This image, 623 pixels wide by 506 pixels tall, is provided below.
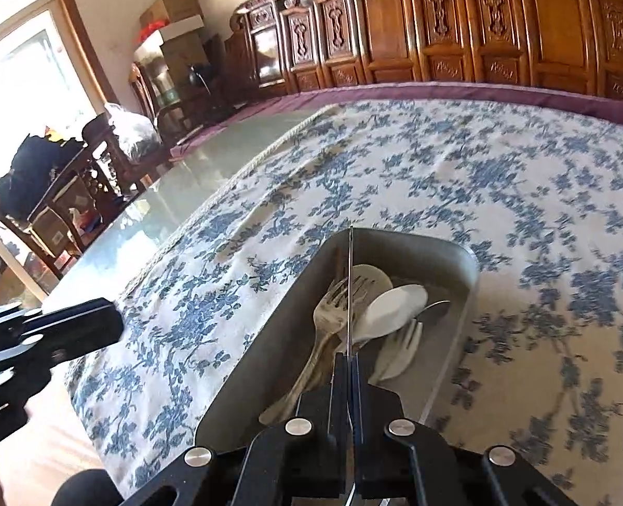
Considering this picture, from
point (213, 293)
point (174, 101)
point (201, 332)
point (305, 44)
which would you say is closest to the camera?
point (201, 332)

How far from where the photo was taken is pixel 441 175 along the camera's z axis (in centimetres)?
37.1

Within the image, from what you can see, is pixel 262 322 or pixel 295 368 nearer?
pixel 295 368

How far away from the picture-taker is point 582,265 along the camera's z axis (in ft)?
0.69

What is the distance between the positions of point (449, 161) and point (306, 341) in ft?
1.01

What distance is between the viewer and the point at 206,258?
1.310 feet

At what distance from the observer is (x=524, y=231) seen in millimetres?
263

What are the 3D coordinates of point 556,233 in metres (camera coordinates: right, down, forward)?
(0.238, -0.026, 0.247)

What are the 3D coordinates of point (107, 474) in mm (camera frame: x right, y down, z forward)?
(-216, 209, 213)

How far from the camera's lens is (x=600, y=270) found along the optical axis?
199 millimetres

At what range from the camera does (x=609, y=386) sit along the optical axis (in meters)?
0.13

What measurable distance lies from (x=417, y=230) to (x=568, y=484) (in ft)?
0.88

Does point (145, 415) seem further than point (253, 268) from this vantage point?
No

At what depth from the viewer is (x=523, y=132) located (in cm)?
40.2

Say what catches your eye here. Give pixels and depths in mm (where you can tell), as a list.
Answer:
- metal spoon [351, 288]
- metal tray [460, 268]: 214 mm

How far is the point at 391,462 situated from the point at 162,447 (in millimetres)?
252

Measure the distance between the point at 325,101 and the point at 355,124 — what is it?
745 mm

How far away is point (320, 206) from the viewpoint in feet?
1.32
